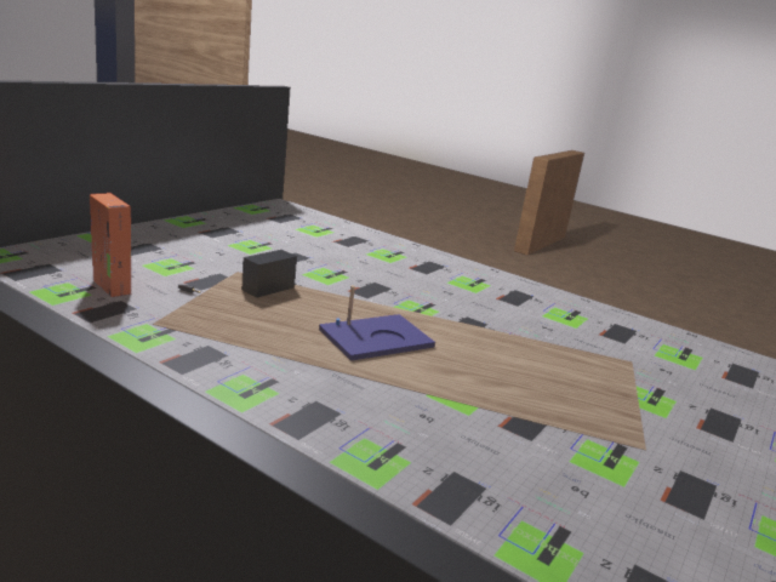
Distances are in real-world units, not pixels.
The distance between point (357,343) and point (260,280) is 21 cm.
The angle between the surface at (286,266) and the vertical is 1 degree.
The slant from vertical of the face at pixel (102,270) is 0 degrees.
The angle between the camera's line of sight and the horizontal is 21 degrees.
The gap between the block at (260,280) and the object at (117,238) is 16 cm.
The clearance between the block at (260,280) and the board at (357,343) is 13 cm.
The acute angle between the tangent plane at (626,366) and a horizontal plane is 1 degree.
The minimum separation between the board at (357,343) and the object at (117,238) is 28 cm.
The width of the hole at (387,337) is 5 cm.
